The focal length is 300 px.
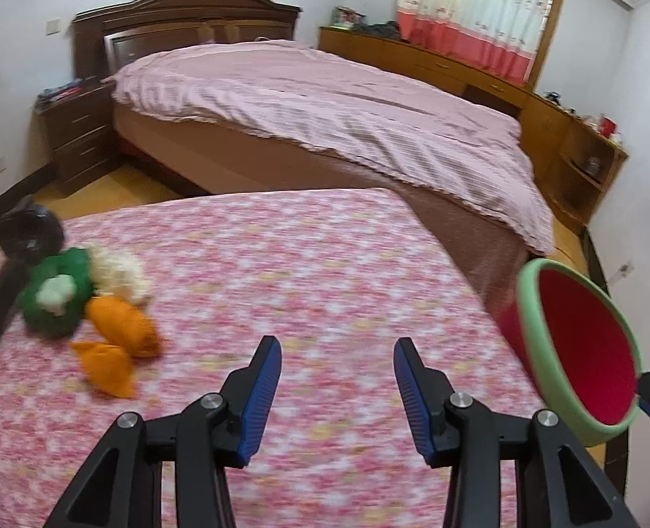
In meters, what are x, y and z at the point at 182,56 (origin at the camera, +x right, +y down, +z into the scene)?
(-0.836, -1.185, 1.274)

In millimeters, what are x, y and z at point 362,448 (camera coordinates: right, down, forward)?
(23, 118, 165)

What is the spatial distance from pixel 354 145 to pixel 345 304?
60.2 cm

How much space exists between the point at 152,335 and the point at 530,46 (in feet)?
11.533

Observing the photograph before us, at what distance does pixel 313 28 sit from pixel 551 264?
11.150ft

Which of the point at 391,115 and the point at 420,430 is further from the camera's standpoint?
the point at 391,115

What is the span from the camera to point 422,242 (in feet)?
1.084

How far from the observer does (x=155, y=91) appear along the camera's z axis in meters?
1.002

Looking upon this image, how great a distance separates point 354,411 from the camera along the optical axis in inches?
7.21

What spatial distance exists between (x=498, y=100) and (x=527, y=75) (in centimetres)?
59.2

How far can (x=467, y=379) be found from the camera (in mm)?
206

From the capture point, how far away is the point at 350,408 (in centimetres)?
18.4

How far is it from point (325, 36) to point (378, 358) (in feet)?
11.624

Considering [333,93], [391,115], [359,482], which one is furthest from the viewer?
[333,93]

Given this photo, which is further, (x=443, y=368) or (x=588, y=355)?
(x=588, y=355)

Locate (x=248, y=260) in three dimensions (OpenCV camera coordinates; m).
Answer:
(-0.070, -0.003, 0.269)

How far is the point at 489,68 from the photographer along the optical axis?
2237 mm

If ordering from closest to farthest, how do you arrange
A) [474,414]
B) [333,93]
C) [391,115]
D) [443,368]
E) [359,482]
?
[474,414] < [359,482] < [443,368] < [391,115] < [333,93]

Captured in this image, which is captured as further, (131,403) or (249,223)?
(249,223)

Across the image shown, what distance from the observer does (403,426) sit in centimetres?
17.7

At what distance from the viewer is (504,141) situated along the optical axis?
3.198 feet

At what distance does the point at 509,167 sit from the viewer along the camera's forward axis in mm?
687

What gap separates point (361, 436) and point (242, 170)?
2.889 ft
